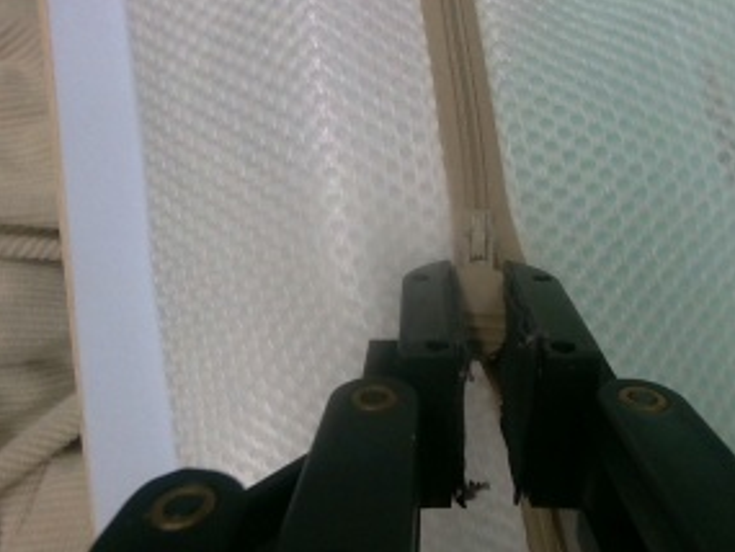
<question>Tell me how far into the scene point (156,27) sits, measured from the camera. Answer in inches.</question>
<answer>approximately 5.9 in</answer>
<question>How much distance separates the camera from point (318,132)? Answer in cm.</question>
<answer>approximately 14.3 cm</answer>
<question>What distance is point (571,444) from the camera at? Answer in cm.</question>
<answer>approximately 7.3 cm</answer>
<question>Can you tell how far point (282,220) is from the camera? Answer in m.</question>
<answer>approximately 0.143 m</answer>
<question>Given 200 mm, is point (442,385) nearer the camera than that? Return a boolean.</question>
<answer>true</answer>
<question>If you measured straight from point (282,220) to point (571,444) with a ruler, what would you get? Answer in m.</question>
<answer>approximately 0.093 m</answer>
